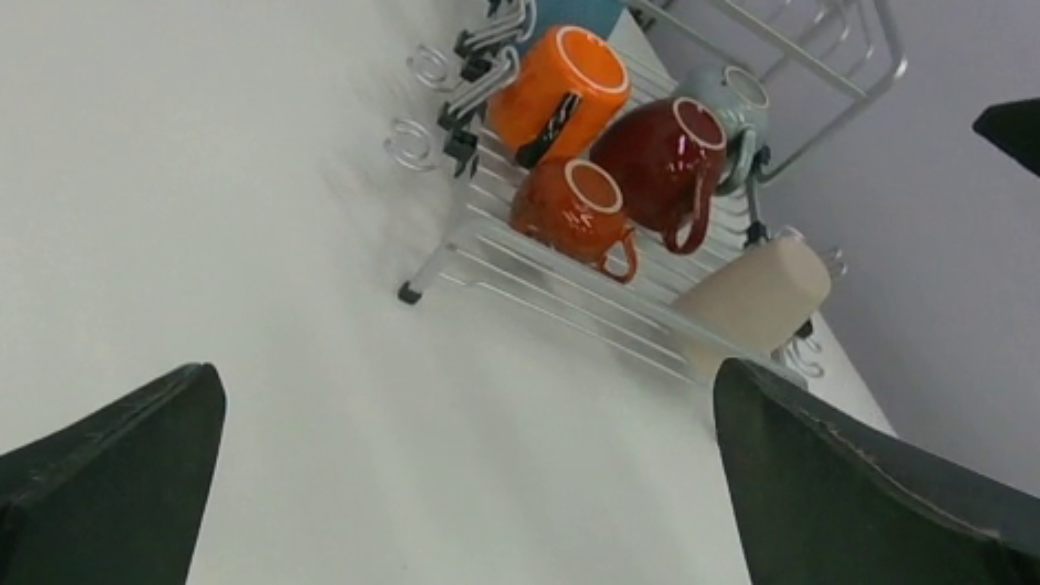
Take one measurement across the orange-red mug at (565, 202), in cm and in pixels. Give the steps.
Actual size ≈ 9.0 cm
Endpoints: (523, 181), (632, 235)
Size in pixels = √((632 - 523)² + (235 - 181)²) = 122 px
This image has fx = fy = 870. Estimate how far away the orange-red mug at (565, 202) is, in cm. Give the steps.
Distance = focal length × actual size / size in pixels = 870 × 9.0 / 122 = 64.2 cm
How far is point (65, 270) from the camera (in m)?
0.504
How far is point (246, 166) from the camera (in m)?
0.612
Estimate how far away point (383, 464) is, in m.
0.542
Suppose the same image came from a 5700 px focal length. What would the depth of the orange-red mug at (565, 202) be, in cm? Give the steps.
Distance = focal length × actual size / size in pixels = 5700 × 9.0 / 122 = 420.5 cm
